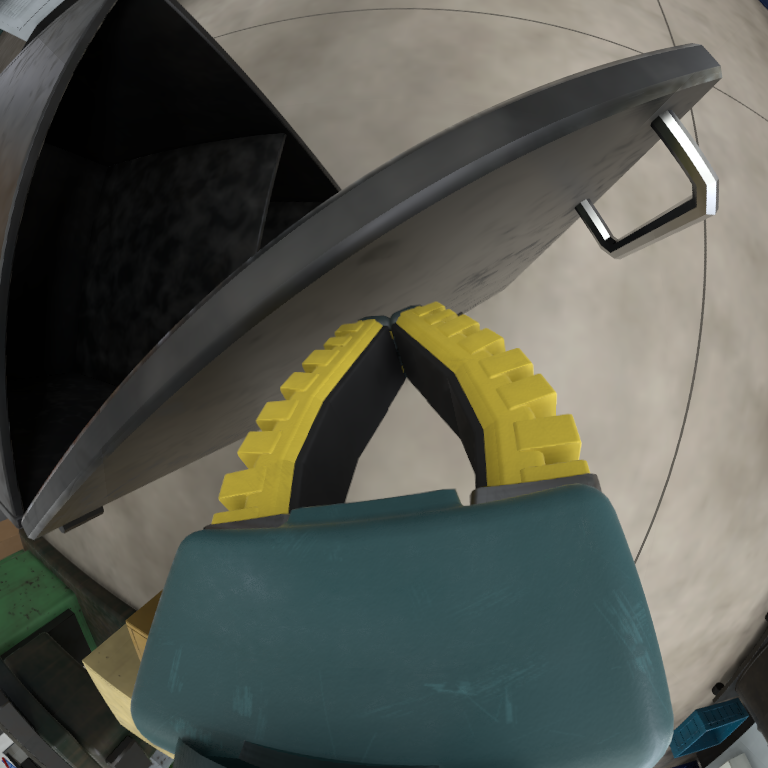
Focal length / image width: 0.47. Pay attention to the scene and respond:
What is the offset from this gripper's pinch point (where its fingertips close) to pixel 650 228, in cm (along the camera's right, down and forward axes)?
(14.0, -7.0, 0.8)

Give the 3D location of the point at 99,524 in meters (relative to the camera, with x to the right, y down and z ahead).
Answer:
(-1.304, 0.644, 1.213)

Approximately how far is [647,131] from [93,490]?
1.176 feet

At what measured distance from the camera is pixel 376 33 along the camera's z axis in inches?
30.24

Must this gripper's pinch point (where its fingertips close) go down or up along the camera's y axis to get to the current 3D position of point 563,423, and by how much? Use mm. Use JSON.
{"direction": "down", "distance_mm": 23}

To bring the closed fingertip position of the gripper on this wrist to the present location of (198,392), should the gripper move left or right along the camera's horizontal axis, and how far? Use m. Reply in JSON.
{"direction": "left", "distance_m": 0.082}

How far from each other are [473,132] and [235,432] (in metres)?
0.36

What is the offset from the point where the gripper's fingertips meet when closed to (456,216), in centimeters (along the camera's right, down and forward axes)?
(1.9, -4.4, -2.5)

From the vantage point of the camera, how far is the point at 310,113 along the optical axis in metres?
0.84

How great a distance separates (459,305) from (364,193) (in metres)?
0.42

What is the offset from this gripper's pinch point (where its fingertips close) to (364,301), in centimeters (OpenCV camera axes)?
(-1.5, -2.3, 2.4)

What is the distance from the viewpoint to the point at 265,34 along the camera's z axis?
0.82 metres

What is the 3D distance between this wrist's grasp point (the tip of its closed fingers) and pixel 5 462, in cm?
30.1

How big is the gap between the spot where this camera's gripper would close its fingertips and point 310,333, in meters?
0.05

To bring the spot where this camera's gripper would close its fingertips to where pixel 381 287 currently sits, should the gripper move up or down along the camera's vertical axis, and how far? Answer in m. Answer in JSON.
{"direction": "up", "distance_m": 0.028}

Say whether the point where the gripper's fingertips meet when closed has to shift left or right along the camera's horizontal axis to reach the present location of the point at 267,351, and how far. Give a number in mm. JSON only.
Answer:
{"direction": "left", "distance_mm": 54}

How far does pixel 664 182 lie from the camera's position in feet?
2.25

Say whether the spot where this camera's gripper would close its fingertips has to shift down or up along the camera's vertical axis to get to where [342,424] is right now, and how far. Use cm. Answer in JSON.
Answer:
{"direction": "down", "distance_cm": 2.7}

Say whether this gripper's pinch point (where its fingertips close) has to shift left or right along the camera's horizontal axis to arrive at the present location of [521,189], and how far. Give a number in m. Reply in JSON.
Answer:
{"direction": "right", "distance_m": 0.047}

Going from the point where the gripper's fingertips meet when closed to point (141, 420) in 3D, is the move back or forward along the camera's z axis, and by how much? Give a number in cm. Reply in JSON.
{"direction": "back", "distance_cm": 1.8}
